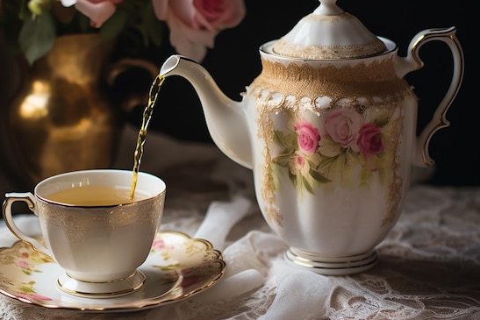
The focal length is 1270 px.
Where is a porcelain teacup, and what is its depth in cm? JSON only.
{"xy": [94, 227], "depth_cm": 78.2}
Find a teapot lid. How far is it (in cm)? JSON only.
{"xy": [328, 30], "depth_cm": 81.8}
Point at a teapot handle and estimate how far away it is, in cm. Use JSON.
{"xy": [449, 94], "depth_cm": 85.3}
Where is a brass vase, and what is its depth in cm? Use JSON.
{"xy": [72, 107], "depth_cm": 98.1}
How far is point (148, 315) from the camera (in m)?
0.791
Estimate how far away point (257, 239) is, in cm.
90.0
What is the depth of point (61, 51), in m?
0.973
